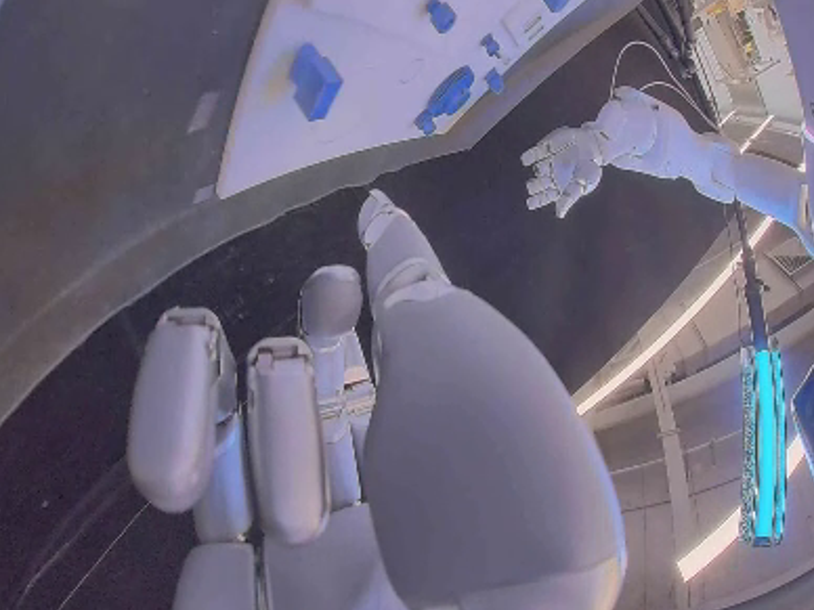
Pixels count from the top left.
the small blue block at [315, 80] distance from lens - 11cm
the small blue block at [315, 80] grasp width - 2cm
